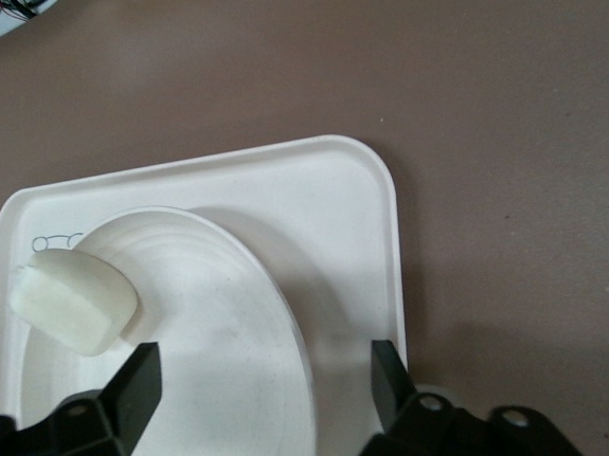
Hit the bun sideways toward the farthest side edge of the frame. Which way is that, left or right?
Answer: right
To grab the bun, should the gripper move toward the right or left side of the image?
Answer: left
